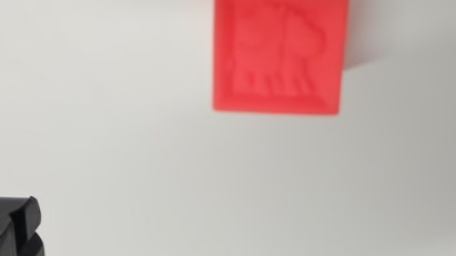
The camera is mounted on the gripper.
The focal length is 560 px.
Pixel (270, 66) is 5 centimetres above the table.
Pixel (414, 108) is 0 centimetres above the table.
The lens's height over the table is 27 centimetres.
